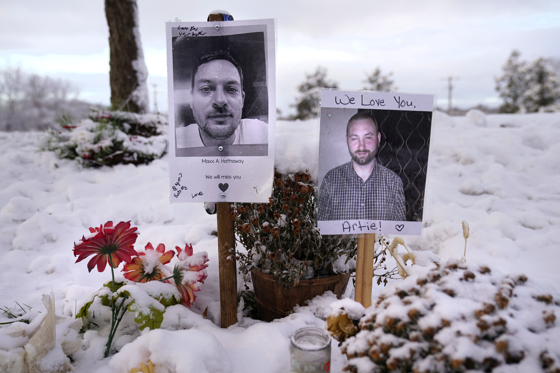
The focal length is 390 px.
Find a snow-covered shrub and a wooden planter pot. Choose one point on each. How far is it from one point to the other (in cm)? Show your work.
Snow-covered shrub: at (111, 139), depth: about 158.5 cm
Wooden planter pot: at (293, 296), depth: about 69.7 cm
Gap in the image plane: about 80.8 cm
Depth gap = 158.5 - 69.7 = 88.8 cm
Straight-line distance = sqrt(gap in the image plane^2 + depth gap^2) = sqrt(80.8^2 + 88.8^2) = 120.1 cm
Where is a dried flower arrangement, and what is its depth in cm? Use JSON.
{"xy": [289, 235], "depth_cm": 69.5}
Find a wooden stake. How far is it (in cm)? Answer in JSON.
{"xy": [225, 253], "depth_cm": 68.3}
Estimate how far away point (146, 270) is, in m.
0.687
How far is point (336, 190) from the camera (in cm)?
65.8
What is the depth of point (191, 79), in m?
0.660
